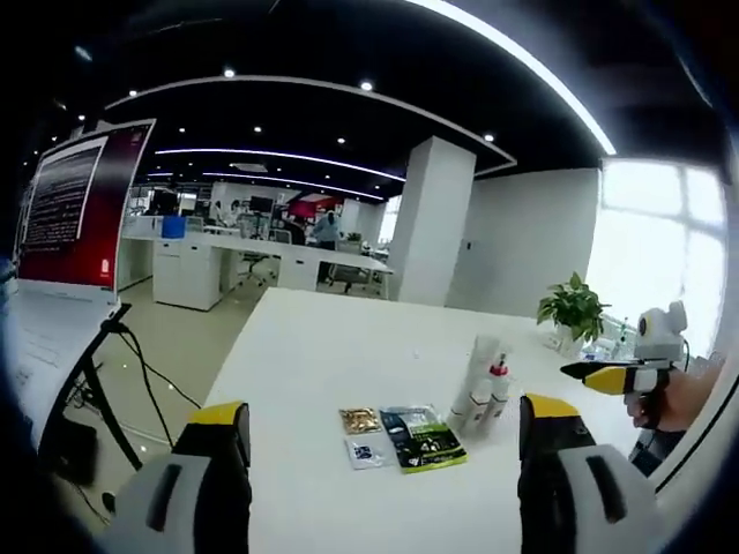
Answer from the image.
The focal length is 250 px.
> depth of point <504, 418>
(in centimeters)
42.9 cm.
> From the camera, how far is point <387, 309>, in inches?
I'd say 42.7 in.
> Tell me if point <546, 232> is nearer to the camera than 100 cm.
no
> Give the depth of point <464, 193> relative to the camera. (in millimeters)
Point <464, 193> sits about 2821 mm away.
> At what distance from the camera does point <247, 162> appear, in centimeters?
Maybe 441.4 cm.
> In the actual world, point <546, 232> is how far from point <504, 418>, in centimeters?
I'd say 279.5 cm.
